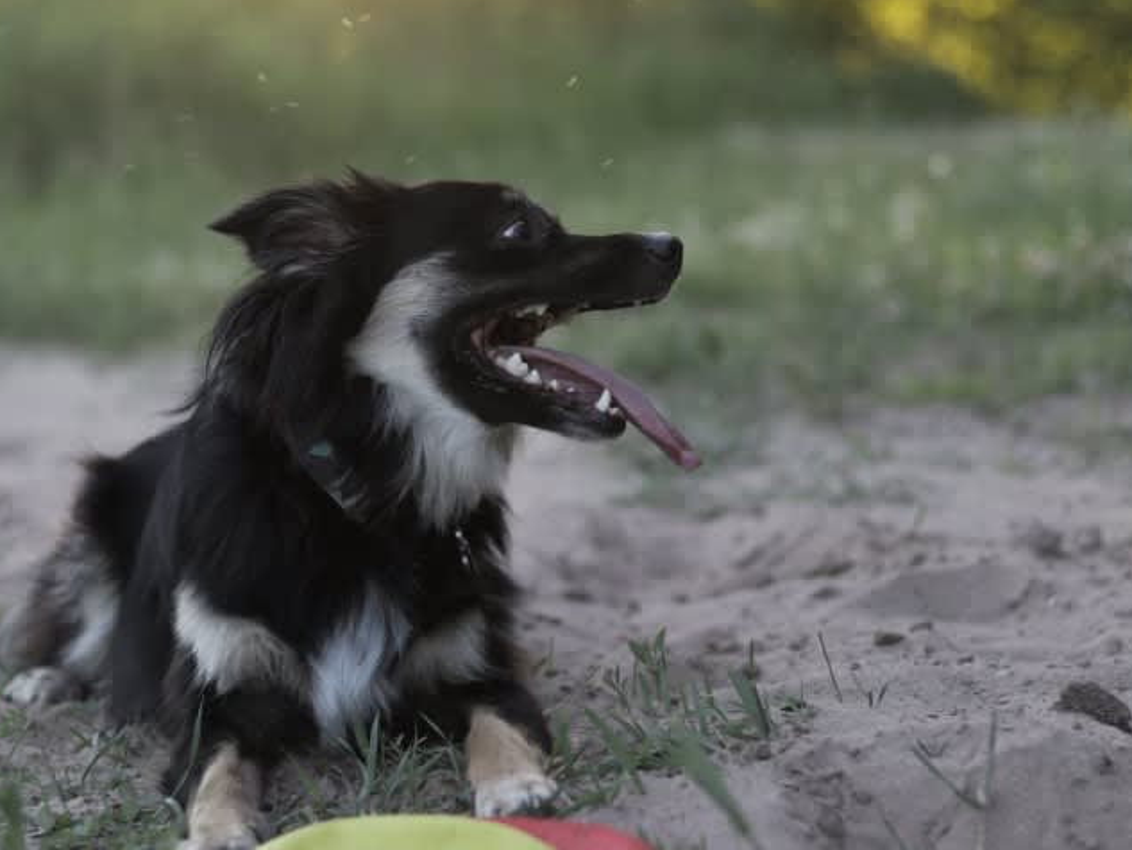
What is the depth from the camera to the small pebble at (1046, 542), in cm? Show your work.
Edge pixels: (1025, 526), (1067, 556)
Physical size parallel to the image plane ≈ 14.5 cm
Size in the image = sqrt((1067 - 1025)^2 + (556 - 526)^2) = 52 px
Focal length ≈ 1620 px
Depth = focal length * physical size / size in the image = 1620 * 14.5 / 52 = 451.7 cm
